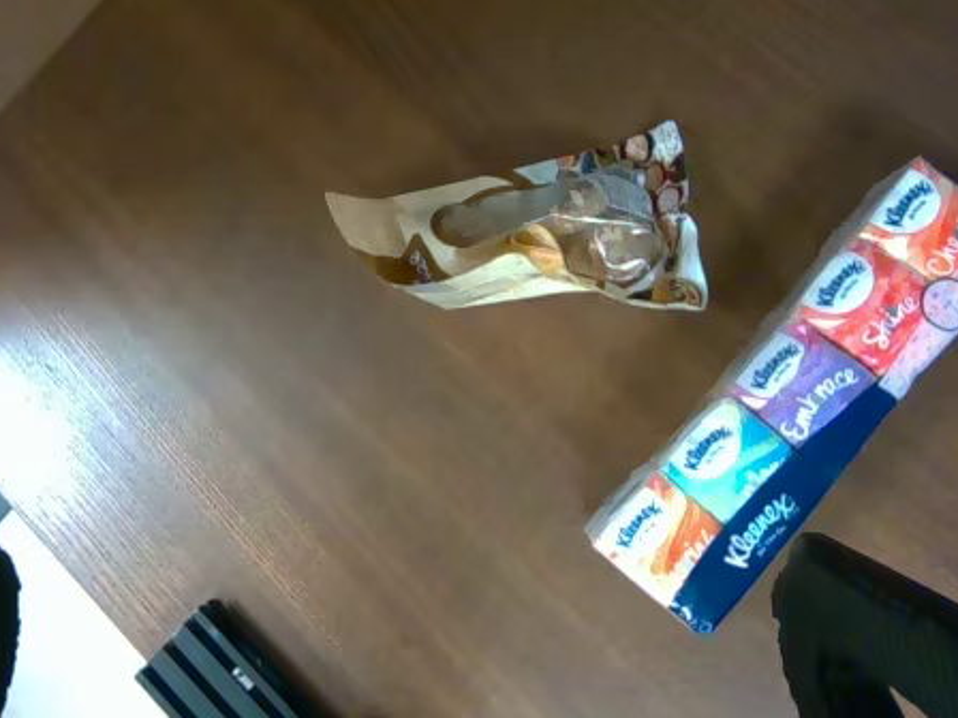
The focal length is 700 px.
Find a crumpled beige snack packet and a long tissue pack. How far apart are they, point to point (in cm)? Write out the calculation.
Crumpled beige snack packet: at (546, 248), depth ~ 38.3 cm
Long tissue pack: at (813, 419), depth ~ 35.0 cm
Difference in the image plane ~ 15.9 cm
Depth difference = 38.3 - 35.0 = 3.3 cm
Distance = sqrt(difference in the image plane**2 + depth difference**2) = sqrt(15.9**2 + 3.3**2) = 16.2 cm
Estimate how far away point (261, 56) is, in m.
0.48
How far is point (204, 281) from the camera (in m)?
0.47
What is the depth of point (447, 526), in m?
0.43
